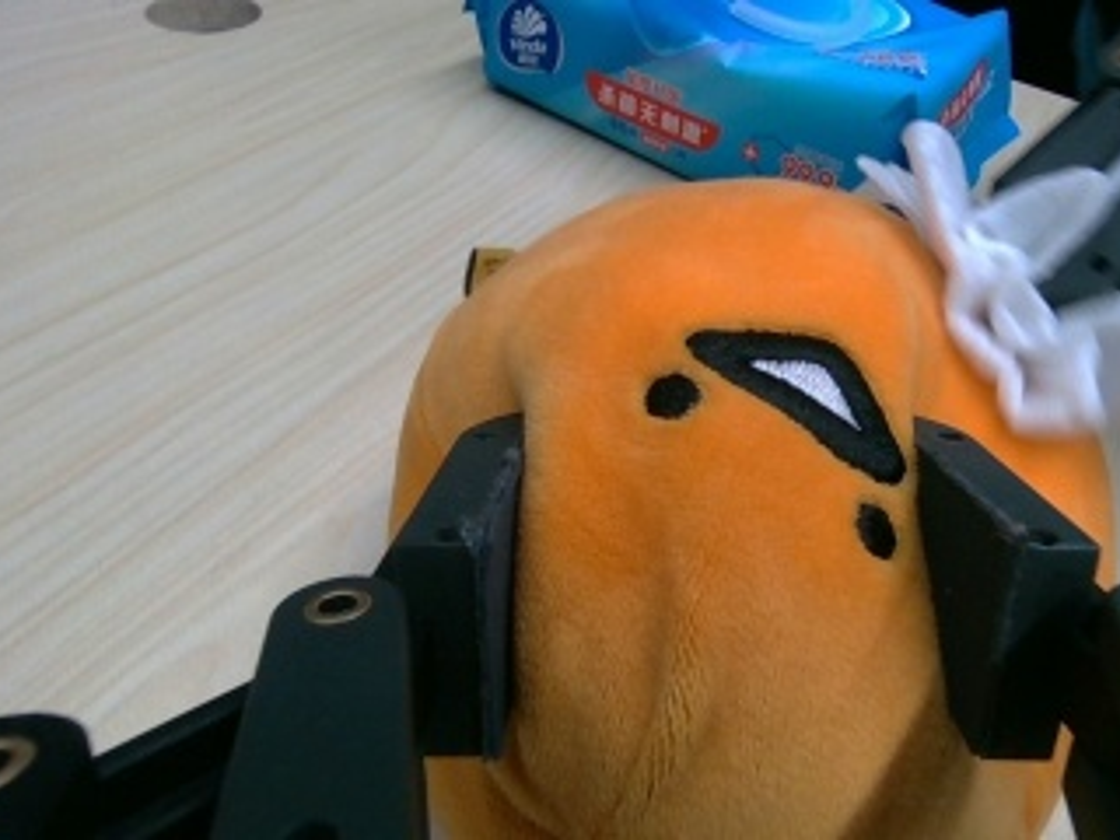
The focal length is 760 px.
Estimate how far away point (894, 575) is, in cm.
8.1
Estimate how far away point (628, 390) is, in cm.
8.8
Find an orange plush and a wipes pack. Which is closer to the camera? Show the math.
Orange plush: at (708, 341), depth ≈ 8.9 cm
Wipes pack: at (736, 89), depth ≈ 26.4 cm
Comparison: 8.9 < 26.4
Closer: orange plush
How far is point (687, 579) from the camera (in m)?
0.08
